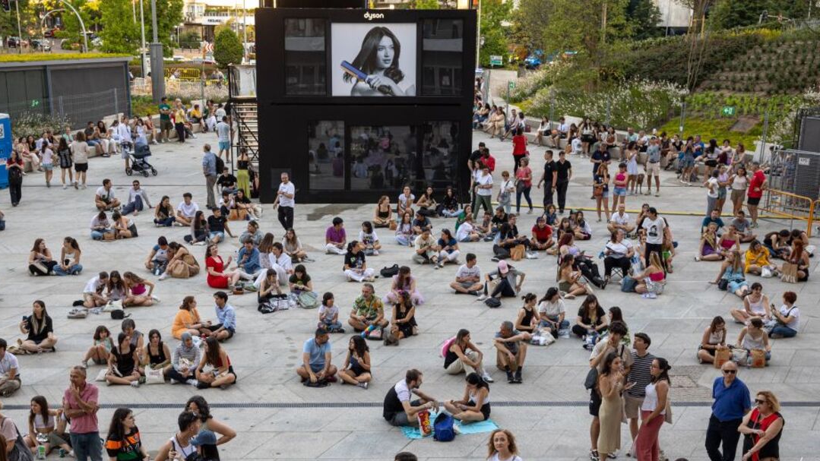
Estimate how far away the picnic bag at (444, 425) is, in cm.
1189.8
